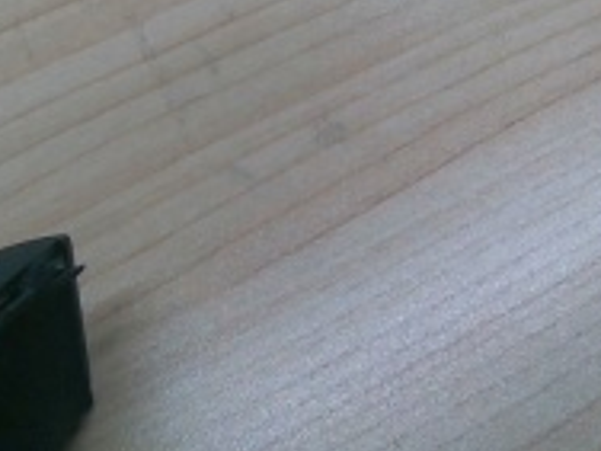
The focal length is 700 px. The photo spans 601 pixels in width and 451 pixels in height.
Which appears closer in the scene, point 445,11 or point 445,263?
point 445,263

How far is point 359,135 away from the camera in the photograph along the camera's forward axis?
0.12 m

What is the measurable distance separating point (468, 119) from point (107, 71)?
0.208 feet

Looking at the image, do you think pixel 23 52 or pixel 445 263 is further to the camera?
pixel 23 52

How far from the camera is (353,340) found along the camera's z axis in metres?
0.10

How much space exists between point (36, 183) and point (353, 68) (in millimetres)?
56

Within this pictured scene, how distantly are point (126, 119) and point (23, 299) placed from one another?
5.2cm

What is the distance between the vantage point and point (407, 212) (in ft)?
0.35

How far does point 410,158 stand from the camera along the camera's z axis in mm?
112

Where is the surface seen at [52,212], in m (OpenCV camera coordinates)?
(-0.039, -0.002, 0.113)

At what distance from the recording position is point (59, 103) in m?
0.12

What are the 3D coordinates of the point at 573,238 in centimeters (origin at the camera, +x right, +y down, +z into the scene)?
(4.2, 0.2, 10.4)

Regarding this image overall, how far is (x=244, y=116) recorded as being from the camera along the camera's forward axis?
4.64 inches

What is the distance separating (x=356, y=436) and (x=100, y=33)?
0.08 meters

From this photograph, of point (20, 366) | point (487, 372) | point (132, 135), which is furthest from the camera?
point (132, 135)

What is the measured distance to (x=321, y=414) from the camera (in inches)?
3.77

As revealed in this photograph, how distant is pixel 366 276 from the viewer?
104 millimetres

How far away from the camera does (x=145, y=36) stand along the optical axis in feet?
0.42

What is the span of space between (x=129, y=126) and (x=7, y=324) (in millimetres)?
54

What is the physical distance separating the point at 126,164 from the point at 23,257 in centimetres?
3.9

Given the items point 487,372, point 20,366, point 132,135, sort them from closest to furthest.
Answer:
point 20,366 → point 487,372 → point 132,135

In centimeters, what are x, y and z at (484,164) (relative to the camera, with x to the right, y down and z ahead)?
(3.0, -1.0, 11.1)

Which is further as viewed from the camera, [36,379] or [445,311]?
[445,311]
